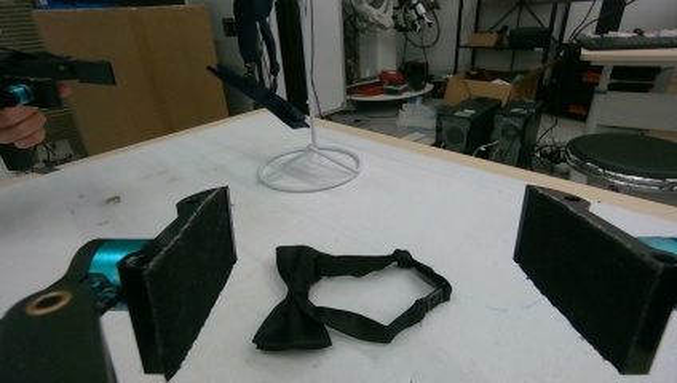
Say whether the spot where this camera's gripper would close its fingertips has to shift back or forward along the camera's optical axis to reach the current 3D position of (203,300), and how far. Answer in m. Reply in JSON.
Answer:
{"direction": "back", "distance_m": 0.037}

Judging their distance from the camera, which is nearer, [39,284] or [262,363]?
[262,363]

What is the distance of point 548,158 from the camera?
1.85 m

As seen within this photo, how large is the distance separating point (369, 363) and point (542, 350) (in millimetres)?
104

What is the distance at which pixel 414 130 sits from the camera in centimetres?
252.2

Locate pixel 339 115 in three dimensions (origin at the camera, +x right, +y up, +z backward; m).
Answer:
(0.004, 0.636, -2.949)

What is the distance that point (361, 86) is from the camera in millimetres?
3017

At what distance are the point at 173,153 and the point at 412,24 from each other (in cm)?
270.0

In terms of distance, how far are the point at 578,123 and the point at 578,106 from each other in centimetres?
12.9

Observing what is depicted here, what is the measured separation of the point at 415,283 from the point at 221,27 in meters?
2.44

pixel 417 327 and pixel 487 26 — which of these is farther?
pixel 487 26

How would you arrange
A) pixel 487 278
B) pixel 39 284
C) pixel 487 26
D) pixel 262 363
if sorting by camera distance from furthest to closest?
pixel 487 26, pixel 39 284, pixel 487 278, pixel 262 363

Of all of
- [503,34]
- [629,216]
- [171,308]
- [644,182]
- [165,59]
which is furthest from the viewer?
[503,34]

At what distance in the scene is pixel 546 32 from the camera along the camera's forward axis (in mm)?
2430

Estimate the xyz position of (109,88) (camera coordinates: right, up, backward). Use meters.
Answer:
(-1.153, 0.513, -1.730)

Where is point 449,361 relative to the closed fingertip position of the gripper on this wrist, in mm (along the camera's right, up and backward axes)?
(57, -95, -93)

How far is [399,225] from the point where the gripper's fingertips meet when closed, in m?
0.23

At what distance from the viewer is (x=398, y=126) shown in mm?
2617

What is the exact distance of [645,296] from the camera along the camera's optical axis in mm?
60

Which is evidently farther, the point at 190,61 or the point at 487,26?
the point at 487,26

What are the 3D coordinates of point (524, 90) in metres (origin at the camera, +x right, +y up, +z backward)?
(1.273, 0.690, -2.369)

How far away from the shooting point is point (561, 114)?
2532 millimetres

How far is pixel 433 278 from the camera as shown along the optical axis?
253 mm

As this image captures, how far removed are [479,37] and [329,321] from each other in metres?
3.10

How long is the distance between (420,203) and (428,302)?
0.490ft

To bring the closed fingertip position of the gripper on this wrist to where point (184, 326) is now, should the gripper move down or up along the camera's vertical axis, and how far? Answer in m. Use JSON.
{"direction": "down", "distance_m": 0.020}

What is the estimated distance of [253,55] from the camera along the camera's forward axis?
359 mm
